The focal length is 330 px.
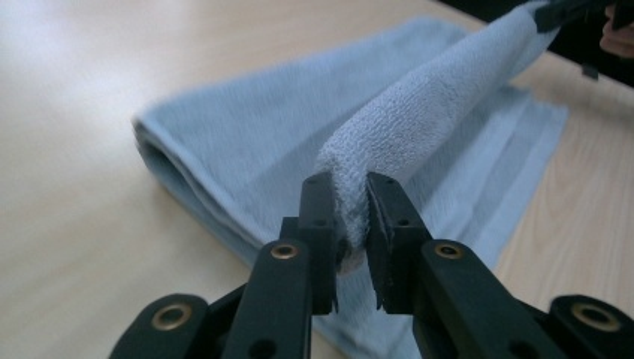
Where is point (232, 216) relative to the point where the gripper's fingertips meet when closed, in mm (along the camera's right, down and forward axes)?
(-53, 11, 53)

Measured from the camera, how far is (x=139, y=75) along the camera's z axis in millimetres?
266

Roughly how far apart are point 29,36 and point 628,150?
0.597 m

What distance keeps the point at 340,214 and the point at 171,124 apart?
0.479ft

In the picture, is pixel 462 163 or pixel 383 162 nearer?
pixel 383 162

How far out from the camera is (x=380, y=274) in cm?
8.1

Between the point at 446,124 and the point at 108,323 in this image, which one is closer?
the point at 108,323

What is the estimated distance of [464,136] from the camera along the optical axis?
29.6 centimetres

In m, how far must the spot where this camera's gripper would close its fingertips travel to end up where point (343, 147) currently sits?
0.019

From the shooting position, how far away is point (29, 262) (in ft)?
0.502

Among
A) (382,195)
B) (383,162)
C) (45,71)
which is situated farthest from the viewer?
(45,71)

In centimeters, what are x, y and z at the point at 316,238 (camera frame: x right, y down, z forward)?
(0.0, 1.4, 7.7)

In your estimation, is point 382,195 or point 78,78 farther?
point 78,78

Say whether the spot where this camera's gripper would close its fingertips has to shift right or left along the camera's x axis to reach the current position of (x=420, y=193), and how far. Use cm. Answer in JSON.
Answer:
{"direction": "right", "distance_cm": 6.4}

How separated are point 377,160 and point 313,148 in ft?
0.395

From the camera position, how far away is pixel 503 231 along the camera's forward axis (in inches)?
9.16

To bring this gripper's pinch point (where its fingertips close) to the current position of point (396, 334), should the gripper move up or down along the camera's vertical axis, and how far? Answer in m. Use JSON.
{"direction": "down", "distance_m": 0.070}

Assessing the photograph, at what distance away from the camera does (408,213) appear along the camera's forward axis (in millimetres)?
80

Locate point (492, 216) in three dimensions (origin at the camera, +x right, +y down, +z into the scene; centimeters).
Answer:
(13.0, 2.7, 24.0)

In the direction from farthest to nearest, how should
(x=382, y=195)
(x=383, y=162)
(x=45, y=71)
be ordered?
(x=45, y=71) → (x=383, y=162) → (x=382, y=195)

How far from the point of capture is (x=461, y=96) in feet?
0.639

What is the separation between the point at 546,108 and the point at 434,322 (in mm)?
415

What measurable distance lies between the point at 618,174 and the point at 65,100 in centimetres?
48.5

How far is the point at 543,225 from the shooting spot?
0.247 meters

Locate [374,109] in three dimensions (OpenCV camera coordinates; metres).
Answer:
(0.025, -0.031, 0.144)

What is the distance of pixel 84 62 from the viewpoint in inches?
10.39

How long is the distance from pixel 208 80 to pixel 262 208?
0.151 metres
